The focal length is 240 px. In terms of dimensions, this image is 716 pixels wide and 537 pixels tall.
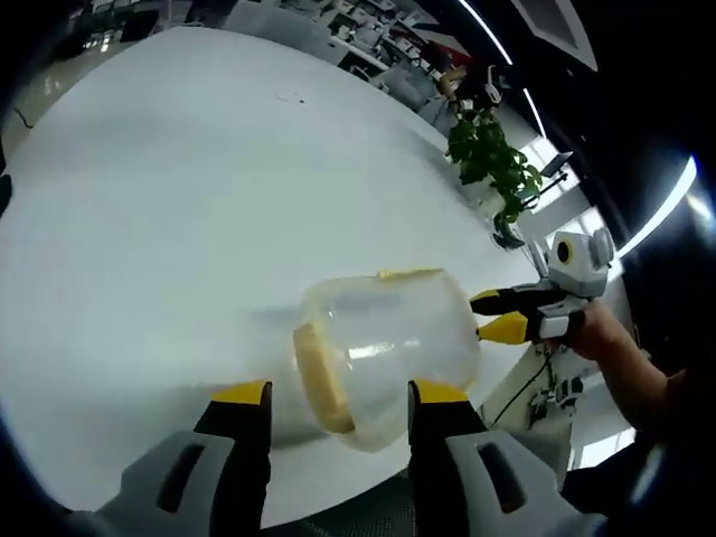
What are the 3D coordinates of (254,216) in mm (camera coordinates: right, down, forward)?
(-91, -51, 202)

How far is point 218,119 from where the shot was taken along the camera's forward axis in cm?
22.4

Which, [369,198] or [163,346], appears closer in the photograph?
[163,346]

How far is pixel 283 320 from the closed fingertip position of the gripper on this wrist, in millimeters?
76

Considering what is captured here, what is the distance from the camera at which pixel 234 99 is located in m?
0.26

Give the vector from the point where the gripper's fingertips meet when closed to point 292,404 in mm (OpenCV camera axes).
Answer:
(-42, 47, 28)

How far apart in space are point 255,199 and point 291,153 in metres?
0.10

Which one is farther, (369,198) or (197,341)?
(369,198)

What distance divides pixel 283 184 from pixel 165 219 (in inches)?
5.19

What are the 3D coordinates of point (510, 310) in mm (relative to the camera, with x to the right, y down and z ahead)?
(190, 46, 238)

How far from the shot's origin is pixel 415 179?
438 mm

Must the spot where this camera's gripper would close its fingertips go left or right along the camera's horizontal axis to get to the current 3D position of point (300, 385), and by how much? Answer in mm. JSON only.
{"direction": "left", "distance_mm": 37}

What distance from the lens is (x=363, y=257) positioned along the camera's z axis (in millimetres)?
257

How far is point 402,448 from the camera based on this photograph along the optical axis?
0.587 ft

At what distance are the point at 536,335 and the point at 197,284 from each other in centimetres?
30.5

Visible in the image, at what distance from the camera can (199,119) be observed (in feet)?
0.68

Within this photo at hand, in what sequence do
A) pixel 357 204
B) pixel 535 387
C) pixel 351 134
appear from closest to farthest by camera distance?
pixel 357 204
pixel 351 134
pixel 535 387

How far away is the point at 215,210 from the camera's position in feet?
0.59

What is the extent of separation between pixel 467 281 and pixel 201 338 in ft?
1.28

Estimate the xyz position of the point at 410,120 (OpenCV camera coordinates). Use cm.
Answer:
(19.9, -52.8, 68.5)

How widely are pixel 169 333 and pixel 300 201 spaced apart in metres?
0.18

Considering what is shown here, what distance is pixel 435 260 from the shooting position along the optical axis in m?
0.34

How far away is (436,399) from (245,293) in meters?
0.15

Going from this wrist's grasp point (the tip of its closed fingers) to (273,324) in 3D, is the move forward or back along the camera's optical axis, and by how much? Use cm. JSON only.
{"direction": "forward", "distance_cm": 4.7}

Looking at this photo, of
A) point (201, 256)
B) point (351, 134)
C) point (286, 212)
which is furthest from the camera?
point (351, 134)

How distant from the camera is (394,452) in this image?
173 millimetres

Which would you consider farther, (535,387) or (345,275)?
(535,387)
